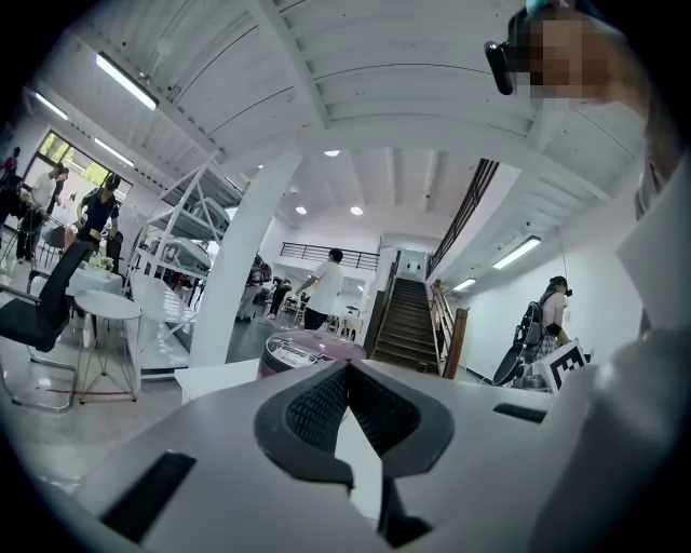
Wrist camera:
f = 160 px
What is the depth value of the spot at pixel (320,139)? 1.42m
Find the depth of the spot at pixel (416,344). 3.09m
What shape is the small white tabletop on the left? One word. Round
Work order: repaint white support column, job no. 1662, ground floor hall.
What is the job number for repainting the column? The job number is 1662.
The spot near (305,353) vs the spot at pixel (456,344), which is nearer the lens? the spot near (305,353)
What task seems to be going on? Recording gripper demonstrations
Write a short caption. A fisheye view past black gripper fingers shows people around a bright white hall with a staircase.
